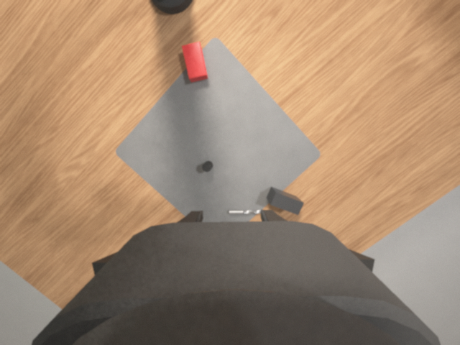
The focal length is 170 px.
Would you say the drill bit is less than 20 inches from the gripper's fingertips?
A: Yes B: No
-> A
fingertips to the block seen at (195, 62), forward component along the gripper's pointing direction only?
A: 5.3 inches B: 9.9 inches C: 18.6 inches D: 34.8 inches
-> B
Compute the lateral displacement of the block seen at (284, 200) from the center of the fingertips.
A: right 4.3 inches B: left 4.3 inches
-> A
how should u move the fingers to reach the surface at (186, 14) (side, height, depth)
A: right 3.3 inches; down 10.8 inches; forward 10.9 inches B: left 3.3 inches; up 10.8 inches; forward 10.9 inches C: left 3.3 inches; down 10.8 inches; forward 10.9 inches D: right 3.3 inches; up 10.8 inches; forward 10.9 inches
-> B
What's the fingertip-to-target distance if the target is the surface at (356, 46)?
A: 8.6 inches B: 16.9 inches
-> B
